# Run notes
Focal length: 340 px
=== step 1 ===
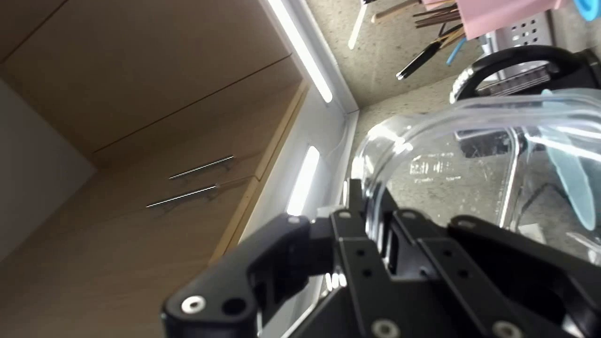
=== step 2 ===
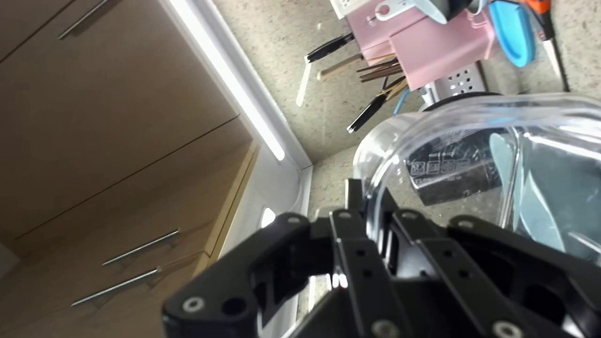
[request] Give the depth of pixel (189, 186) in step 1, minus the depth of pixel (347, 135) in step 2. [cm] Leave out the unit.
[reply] -43.8
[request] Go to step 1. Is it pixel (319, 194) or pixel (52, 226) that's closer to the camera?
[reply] pixel (319, 194)
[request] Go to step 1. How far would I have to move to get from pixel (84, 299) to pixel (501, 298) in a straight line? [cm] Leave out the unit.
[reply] 71.3
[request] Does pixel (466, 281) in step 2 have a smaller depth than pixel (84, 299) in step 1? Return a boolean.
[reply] True
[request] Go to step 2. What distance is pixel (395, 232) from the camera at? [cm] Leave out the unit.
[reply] 13.0
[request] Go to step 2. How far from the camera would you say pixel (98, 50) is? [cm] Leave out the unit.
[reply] 82.1
